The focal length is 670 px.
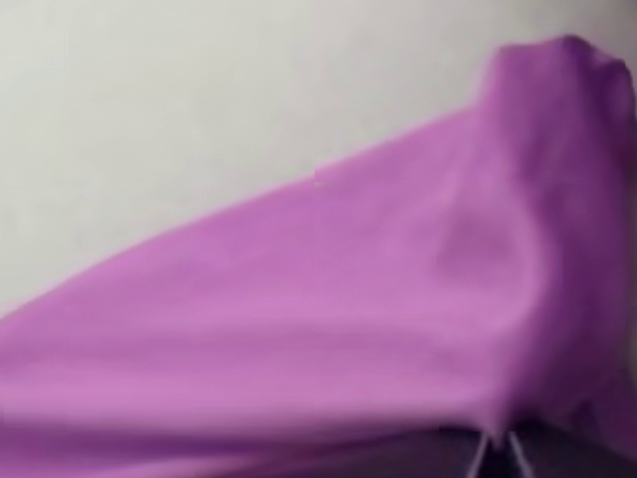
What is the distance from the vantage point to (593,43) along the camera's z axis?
0.590ft

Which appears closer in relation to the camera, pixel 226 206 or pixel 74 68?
pixel 226 206

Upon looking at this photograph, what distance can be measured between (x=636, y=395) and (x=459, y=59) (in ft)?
0.368

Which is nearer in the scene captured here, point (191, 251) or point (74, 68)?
point (191, 251)

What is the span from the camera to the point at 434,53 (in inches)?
7.91

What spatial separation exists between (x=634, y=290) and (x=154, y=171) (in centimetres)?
16.5

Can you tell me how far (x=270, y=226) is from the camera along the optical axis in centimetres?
19.8

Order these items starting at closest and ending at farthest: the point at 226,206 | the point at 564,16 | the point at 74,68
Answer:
the point at 564,16
the point at 226,206
the point at 74,68

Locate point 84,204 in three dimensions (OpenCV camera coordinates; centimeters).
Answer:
(-9.2, -1.3, 24.8)

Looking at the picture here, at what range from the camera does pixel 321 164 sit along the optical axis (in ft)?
0.681

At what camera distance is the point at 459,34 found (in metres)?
0.199

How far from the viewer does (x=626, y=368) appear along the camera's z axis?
0.511ft

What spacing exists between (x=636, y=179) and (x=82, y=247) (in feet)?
0.635

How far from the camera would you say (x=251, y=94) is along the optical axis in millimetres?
225

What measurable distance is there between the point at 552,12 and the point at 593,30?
0.047 feet

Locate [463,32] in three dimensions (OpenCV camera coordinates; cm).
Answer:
(4.3, -6.5, 19.8)

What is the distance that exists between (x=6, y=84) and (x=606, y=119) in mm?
264

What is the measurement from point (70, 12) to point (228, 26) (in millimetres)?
96

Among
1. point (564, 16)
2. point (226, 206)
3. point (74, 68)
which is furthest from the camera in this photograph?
point (74, 68)

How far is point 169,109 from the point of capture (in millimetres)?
239

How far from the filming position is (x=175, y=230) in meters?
0.223

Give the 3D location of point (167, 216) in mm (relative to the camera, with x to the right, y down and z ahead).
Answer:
(-53, -8, 228)
